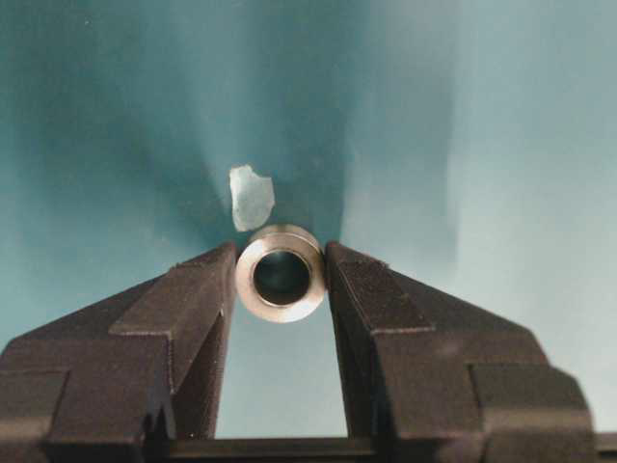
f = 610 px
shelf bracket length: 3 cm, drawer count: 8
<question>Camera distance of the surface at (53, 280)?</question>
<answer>17.2 cm.</answer>
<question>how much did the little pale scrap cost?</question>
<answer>can't tell that from the photo</answer>
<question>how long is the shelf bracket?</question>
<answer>3 cm</answer>
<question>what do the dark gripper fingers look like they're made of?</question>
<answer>they look like dark plastic or rubber, but it's hard to be certain.</answer>
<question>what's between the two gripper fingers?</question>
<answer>a shiny ring-shaped end with a dark hole</answer>
